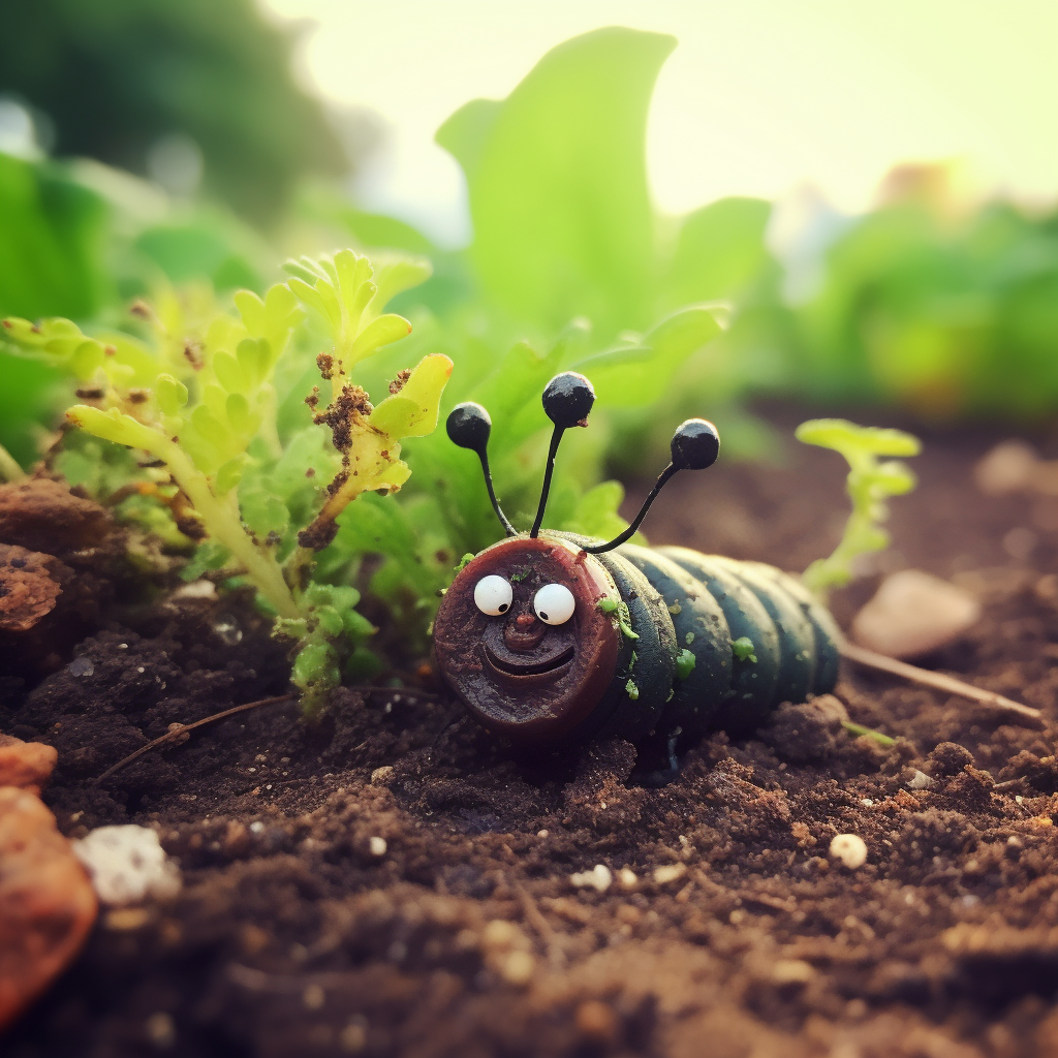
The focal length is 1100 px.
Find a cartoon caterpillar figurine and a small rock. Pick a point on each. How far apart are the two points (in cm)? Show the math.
Cartoon caterpillar figurine: pixel (621, 622), depth ≈ 15.2 cm
Small rock: pixel (914, 615), depth ≈ 23.0 cm
Gap in the image plane ≈ 6.8 cm
Depth gap = 23.0 - 15.2 = 7.8 cm
Total distance = √(gap in the image plane² + depth gap²) = √(6.8² + 7.8²) = 10.3 cm
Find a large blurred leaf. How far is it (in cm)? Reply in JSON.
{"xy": [566, 182], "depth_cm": 26.6}
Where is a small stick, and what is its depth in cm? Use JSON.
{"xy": [241, 709], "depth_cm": 16.5}
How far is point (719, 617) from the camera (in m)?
0.166
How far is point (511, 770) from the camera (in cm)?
15.9
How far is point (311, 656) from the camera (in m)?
0.158
